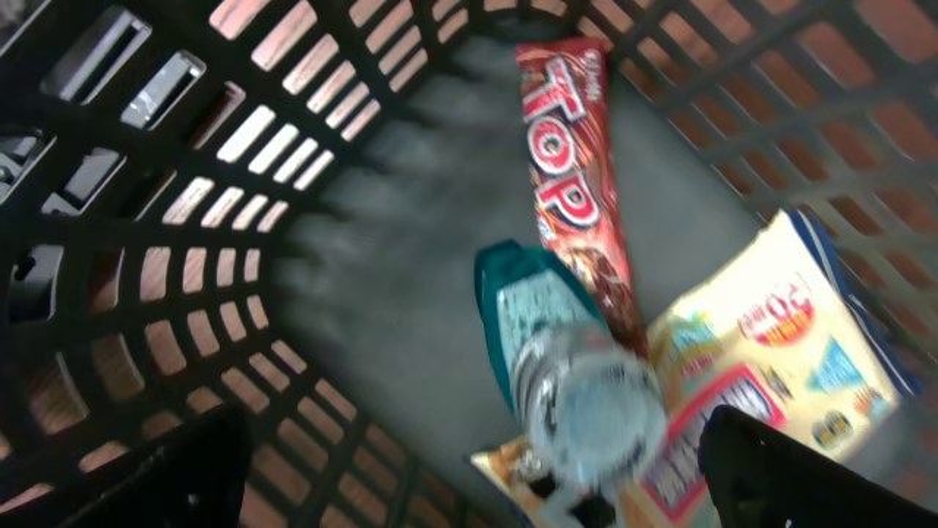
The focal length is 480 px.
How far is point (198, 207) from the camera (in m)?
0.18
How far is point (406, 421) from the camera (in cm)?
27.4
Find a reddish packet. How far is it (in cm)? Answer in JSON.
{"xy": [564, 81], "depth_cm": 24.5}
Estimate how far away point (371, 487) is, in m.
0.22
